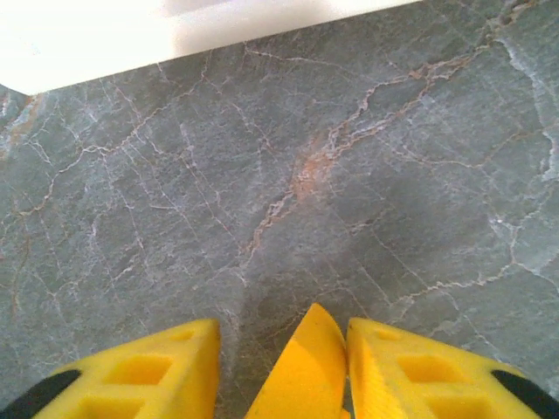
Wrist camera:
Give the 3D distance separating pixel (474, 248) and the yellow lego at pixel (301, 371). Tell me briefly.
Roughly 5.6 cm in a straight line.
In terms of distance from the camera, by what margin does pixel (279, 226) exceed the yellow lego at pixel (301, 371)? Tell me briefly.
Around 2.9 cm deeper.
What is the direct line distance between pixel (505, 28) and pixel (153, 233)? Tell me briefly.
Looks like 12.0 cm.
Give an estimate of the distance between pixel (279, 226) and pixel (227, 17). Answer in a sentence.
I'd say 5.7 cm.
What's the camera's distance to pixel (505, 28)? Tell me briefly.
Looks like 9.0 cm.
